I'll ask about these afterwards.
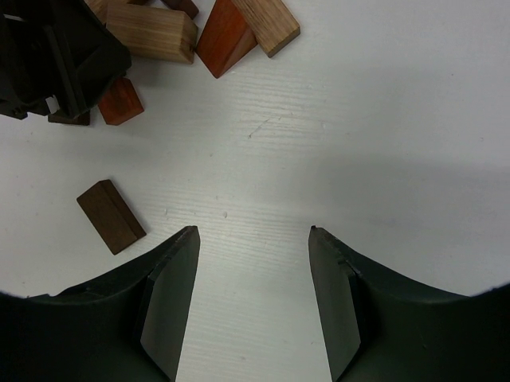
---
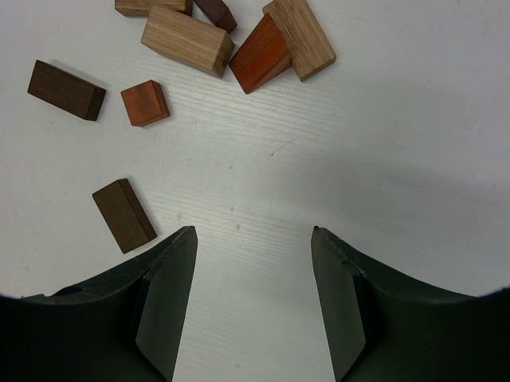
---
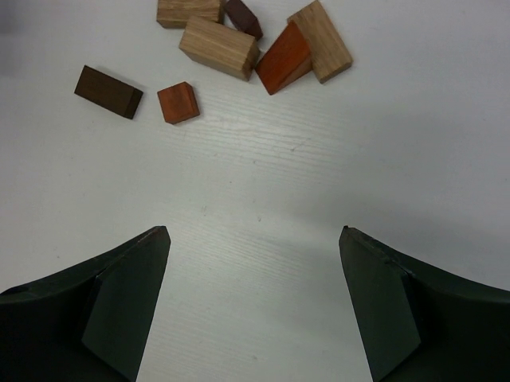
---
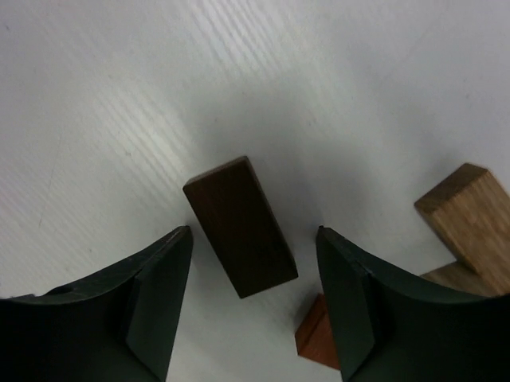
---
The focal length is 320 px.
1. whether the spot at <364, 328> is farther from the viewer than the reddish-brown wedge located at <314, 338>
Nope
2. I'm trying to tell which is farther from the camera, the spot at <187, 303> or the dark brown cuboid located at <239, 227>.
The spot at <187, 303>
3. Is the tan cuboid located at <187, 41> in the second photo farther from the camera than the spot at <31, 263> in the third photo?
Nope
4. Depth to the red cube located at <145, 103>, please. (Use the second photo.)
25.0 cm
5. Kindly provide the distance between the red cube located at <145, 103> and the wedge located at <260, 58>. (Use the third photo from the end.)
9.8 cm
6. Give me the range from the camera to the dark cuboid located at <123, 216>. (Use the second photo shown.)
26.8 cm
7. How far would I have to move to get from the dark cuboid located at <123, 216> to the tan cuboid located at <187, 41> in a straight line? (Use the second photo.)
15.0 cm
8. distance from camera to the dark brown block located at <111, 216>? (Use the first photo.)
26.4 cm
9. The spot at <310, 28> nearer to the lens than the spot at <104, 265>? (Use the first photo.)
Yep
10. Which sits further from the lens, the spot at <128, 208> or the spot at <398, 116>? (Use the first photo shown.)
The spot at <128, 208>
